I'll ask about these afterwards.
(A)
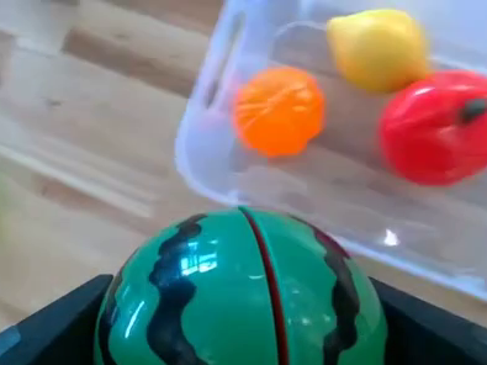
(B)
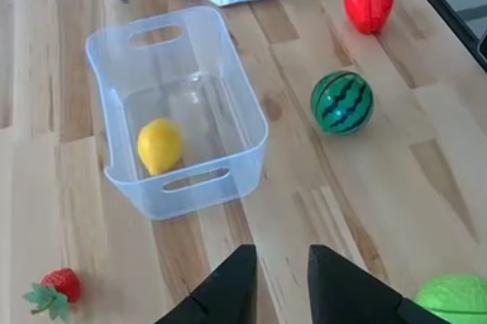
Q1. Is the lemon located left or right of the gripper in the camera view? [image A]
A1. right

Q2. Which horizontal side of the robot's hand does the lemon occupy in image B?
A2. left

